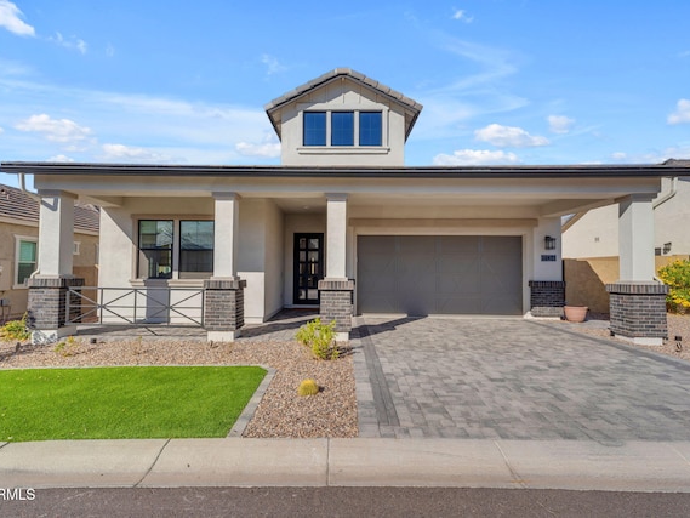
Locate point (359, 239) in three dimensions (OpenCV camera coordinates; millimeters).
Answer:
(485, -662, 12687)

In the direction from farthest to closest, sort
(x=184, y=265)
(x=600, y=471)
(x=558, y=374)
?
(x=184, y=265) > (x=558, y=374) > (x=600, y=471)

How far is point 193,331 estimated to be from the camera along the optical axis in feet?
31.0

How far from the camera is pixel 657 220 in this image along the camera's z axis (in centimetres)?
1788

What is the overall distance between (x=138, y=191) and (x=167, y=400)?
18.4ft

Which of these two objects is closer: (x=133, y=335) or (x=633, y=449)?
(x=633, y=449)

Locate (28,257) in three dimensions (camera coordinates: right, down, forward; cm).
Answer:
(-1017, -4, 1179)

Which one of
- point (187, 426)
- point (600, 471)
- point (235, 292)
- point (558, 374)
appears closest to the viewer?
point (600, 471)

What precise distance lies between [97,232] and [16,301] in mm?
3942

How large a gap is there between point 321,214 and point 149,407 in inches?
388

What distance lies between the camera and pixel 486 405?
189 inches

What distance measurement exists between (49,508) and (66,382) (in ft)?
10.6

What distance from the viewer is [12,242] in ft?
36.5

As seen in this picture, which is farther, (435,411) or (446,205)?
(446,205)

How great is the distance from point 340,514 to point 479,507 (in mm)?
1085

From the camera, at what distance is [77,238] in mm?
13495

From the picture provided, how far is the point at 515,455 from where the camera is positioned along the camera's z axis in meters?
3.58

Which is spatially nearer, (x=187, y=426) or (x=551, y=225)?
(x=187, y=426)

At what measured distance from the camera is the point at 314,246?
1388cm

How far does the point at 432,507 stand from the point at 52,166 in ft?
31.3

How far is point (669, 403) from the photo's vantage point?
4.94m

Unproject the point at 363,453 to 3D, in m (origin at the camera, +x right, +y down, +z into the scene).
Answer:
(0.17, 1.84, 3.57)

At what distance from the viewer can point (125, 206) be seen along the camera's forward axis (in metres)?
10.6
